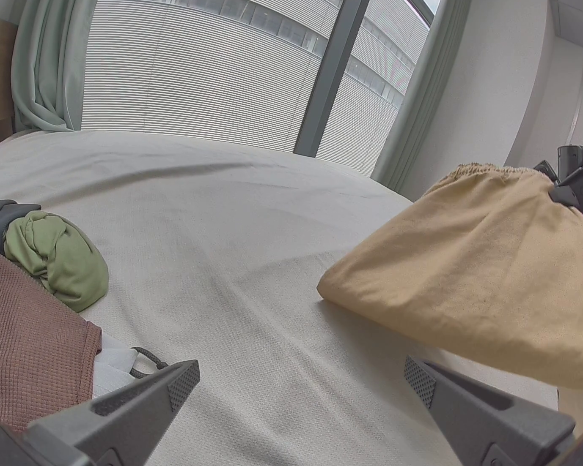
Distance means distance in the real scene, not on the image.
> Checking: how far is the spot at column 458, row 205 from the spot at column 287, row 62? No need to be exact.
136 cm.
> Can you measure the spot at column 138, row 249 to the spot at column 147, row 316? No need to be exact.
10 cm.
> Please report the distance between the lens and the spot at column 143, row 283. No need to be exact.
19 cm.
